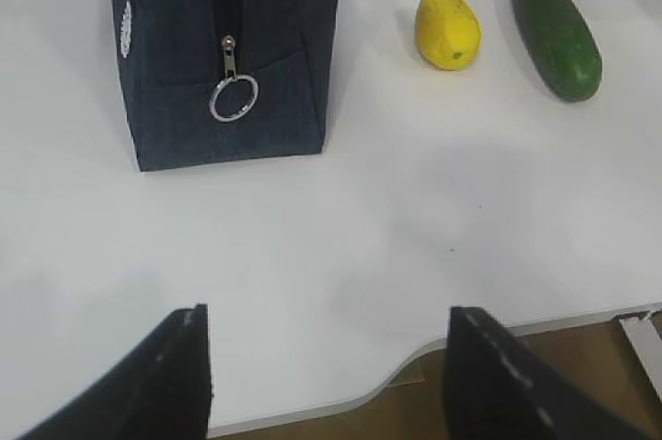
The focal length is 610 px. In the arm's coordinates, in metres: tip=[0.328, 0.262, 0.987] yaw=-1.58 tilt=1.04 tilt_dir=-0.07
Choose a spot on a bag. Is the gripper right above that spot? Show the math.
Bag: pixel (222, 25)
Spot straight below the gripper: below the image
Gap right in the image ~ -0.048 m
Gap up in the image ~ 0.240 m
Image right, in the arm's axes = (cos(yaw), sin(yaw)) = (cos(-1.58), sin(-1.58)) = (-0.009, -1.000)
Image up, in the arm's axes = (-sin(yaw), cos(yaw)) = (1.000, -0.009)
Move = gap right * image right + gap up * image up = -0.048 * (-0.009, -1.000) + 0.240 * (1.000, -0.009) = (0.240, 0.046) m
New position = tip + move = (0.328, 0.262) + (0.240, 0.046) = (0.568, 0.308) m
Length of the move = sqrt(0.240**2 + 0.046**2) = 0.244 m
Lined up (within 0.02 m)? 0.244 >= 0.02, so no
